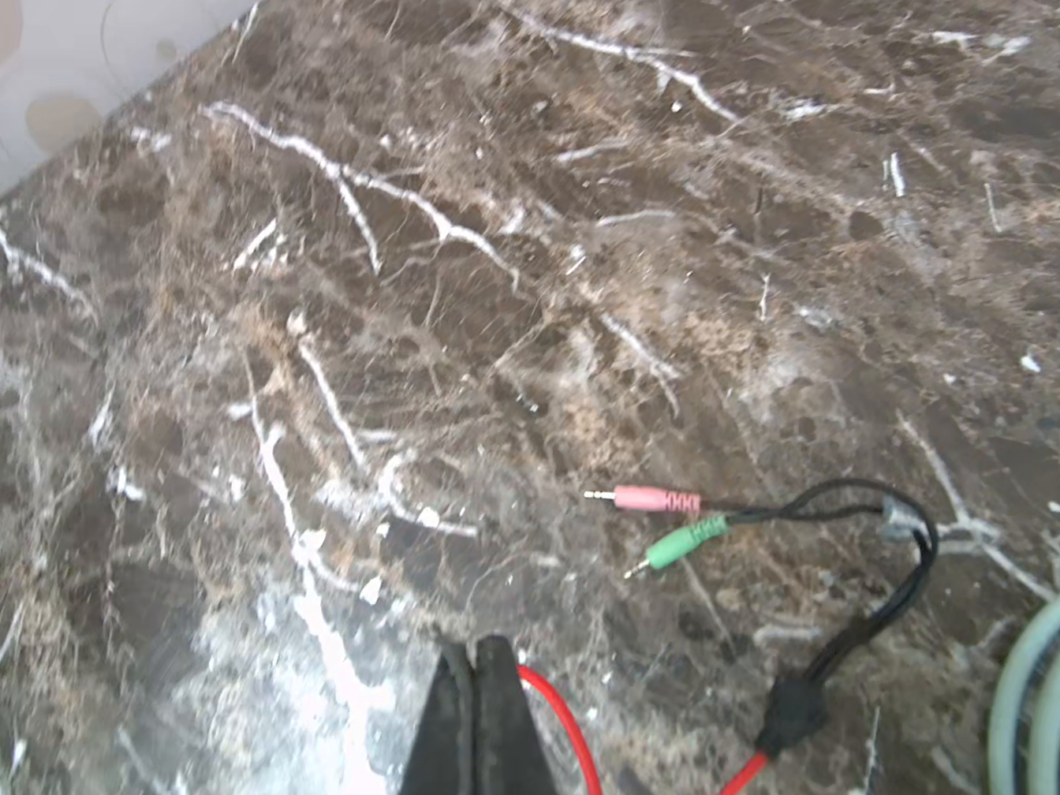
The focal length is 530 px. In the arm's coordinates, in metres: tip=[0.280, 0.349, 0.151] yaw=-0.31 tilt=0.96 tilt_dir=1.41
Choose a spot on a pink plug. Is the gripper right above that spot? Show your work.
Pink plug: pixel (632, 497)
Spot straight below the gripper: (542, 660)
Offset right in the image ≈ 0.044 m
Offset up in the image ≈ 0.059 m
Image right, in the arm's axes = (cos(yaw), sin(yaw)) = (cos(-0.31), sin(-0.31)) = (0.952, -0.305)
Image up, in the arm's axes = (-sin(yaw), cos(yaw)) = (0.305, 0.952)
Move = offset right × image right + offset up × image up = 0.044 × (0.952, -0.305) + 0.059 × (0.305, 0.952) = (0.060, 0.043) m
Target = tip + move = (0.280, 0.349) + (0.060, 0.043) = (0.340, 0.392) m
Distance to move = √(0.060² + 0.043²) = 0.074 m
Lined up (within 0.02 m)? 0.074 ≥ 0.02, so no
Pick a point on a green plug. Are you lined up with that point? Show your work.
Green plug: pixel (691, 536)
Spot straight below the gripper: (542, 660)
Offset right in the image ≈ 0.064 m
Offset up in the image ≈ 0.042 m
Image right, in the arm's axes = (cos(yaw), sin(yaw)) = (cos(-0.31), sin(-0.31)) = (0.952, -0.305)
Image up, in the arm's axes = (-sin(yaw), cos(yaw)) = (0.305, 0.952)
Move = offset right × image right + offset up × image up = 0.064 × (0.952, -0.305) + 0.042 × (0.305, 0.952) = (0.074, 0.020) m
Target = tip + move = (0.280, 0.349) + (0.074, 0.020) = (0.354, 0.369) m
Distance to move = √(0.074² + 0.020²) = 0.077 m
Lined up (within 0.02 m)? 0.077 ≥ 0.02, so no
